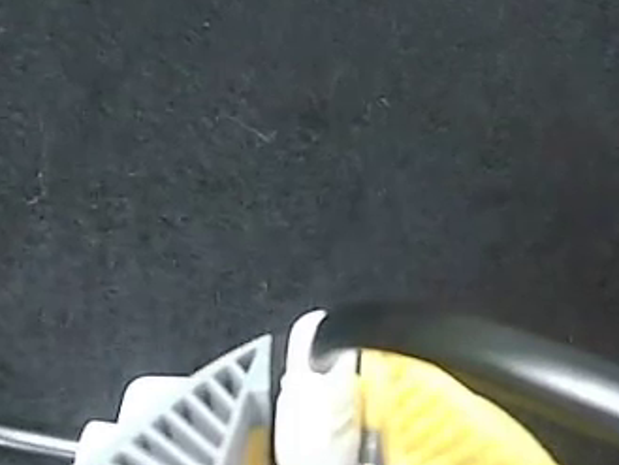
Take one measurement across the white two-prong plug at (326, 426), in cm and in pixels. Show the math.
True size ≈ 1.2 cm
Opposite edges: (273, 425), (360, 427)
Size in pixels = √((360 − 273)² + (427 − 425)²) = 87 px
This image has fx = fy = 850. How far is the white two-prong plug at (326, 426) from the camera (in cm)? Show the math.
Depth = focal length × true size ÷ size in pixels = 850 × 1.2 ÷ 87 = 11.7 cm
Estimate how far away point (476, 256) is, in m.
0.20
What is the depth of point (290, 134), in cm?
20.4
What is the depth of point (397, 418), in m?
0.11
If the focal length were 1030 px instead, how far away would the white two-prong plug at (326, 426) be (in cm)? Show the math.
Depth = focal length × true size ÷ size in pixels = 1030 × 1.2 ÷ 87 = 14.2 cm
